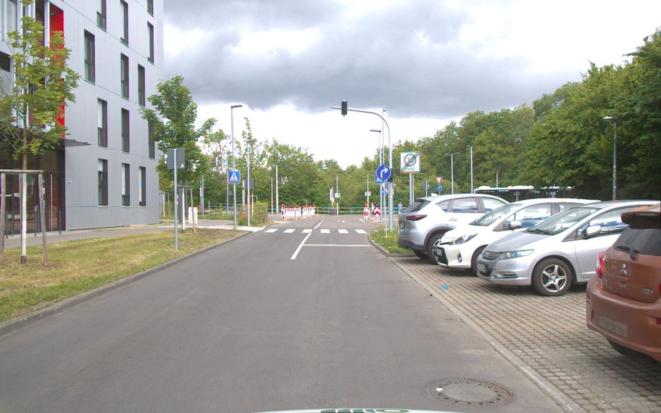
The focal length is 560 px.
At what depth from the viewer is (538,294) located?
8980mm

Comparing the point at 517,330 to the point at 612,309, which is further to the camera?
the point at 517,330

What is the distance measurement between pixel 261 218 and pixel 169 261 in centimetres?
2306

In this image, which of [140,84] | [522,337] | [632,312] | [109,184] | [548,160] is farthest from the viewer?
[140,84]

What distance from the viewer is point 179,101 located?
2299 centimetres

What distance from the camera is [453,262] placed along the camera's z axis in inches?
451

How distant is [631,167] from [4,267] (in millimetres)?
18052

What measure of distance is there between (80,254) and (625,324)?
12894 millimetres

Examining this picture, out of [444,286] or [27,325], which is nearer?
[27,325]

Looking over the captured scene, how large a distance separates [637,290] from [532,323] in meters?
2.38

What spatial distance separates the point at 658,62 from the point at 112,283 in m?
16.2

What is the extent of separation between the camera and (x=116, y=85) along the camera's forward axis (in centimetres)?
2900

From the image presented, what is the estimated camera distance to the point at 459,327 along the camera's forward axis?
271 inches

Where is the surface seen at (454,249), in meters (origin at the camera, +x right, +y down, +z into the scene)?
(2.43, 0.91, 11.42)

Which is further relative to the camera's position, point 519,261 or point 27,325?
point 519,261

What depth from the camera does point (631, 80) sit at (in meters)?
20.8

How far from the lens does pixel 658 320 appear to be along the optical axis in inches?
166

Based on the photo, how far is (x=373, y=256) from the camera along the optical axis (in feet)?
54.6

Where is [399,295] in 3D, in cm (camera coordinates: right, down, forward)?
(107, 148, 937)

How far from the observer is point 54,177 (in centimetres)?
2320

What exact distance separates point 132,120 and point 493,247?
26007 mm

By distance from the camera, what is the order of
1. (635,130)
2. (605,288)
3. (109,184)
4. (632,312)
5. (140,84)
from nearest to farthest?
(632,312) < (605,288) < (635,130) < (109,184) < (140,84)

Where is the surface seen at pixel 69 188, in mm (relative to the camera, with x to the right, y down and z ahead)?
(-11592, -603, 24130)
